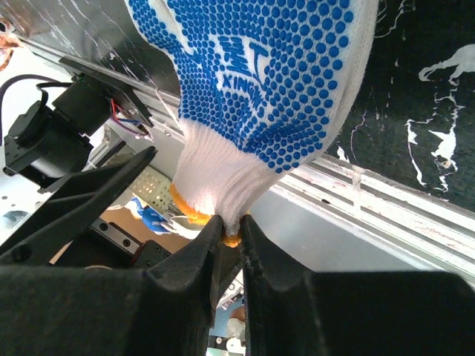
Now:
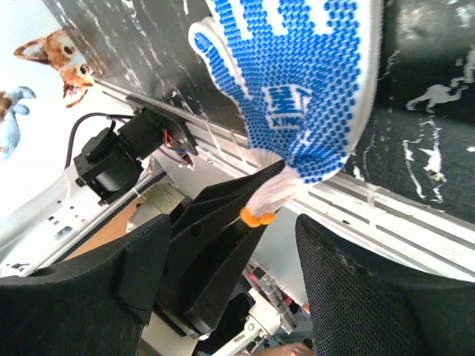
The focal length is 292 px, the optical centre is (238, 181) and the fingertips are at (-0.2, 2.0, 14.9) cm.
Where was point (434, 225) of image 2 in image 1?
[432, 212]
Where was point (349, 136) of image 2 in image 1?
[330, 113]
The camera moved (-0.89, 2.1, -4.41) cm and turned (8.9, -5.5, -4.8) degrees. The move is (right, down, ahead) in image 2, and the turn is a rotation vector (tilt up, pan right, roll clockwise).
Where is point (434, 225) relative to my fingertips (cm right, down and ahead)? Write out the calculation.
Match in image 1: (432, 212)
Lens distortion: small
Without the rotation = (432, 212) rotated by (-8.9, 5.5, 4.8) degrees = (478, 283)
Disparity in y = 283 − 225 = 58 px
Pixels from centre = 283 − 181 = 102 px
Depth = (focal length × move down − pixels from centre × move ahead) / disparity = (292 × 2.1 − 102 × (-4.41)) / 58 = (613.2 − (-449.82)) / 58 = 1063.02 / 58 = 18.3 cm
Right of the camera ≈ 12.5 cm
Down from the camera ≈ 2.8 cm
From the fingertips = (right, down, depth) − fingertips = (12.5, 2.8, 18.3) − (-0.2, 2.0, 14.9) = (12.7, 0.8, 3.4) cm
Between the fingers? no
